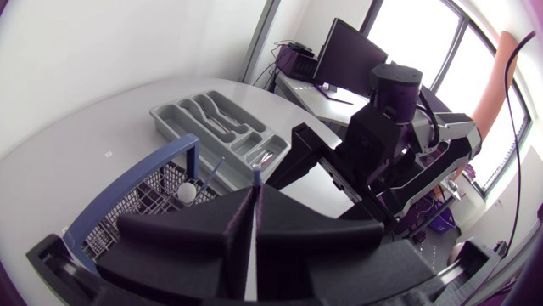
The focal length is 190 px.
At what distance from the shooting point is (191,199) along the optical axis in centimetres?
25.2

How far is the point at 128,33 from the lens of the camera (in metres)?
0.467

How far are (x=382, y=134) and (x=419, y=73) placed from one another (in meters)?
0.108

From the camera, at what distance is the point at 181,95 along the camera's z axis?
69.1 centimetres

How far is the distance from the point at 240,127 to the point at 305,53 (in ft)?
3.270

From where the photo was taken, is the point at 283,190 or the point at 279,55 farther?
the point at 279,55

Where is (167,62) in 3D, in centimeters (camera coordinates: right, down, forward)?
(-42.4, -33.6, 72.8)

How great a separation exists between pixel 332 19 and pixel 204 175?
83.12 inches

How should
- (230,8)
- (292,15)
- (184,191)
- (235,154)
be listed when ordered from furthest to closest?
(292,15) → (230,8) → (235,154) → (184,191)

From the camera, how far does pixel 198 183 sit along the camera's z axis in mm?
293

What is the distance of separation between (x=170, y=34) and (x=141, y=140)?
0.480m

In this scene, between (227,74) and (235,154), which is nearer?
(235,154)

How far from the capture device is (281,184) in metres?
0.204

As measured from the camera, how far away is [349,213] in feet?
0.498

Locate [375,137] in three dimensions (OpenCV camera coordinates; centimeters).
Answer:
(9.3, -0.1, 14.1)

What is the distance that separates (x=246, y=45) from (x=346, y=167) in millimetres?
1274

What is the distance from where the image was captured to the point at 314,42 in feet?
6.347

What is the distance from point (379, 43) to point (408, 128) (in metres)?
2.142

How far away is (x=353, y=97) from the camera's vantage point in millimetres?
1626

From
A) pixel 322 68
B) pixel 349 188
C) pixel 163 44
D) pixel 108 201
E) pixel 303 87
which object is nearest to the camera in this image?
pixel 108 201

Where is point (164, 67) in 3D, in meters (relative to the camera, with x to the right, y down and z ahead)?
(-0.437, -0.312, 0.726)

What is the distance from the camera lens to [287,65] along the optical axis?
1.333 metres

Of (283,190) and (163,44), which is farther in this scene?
(163,44)
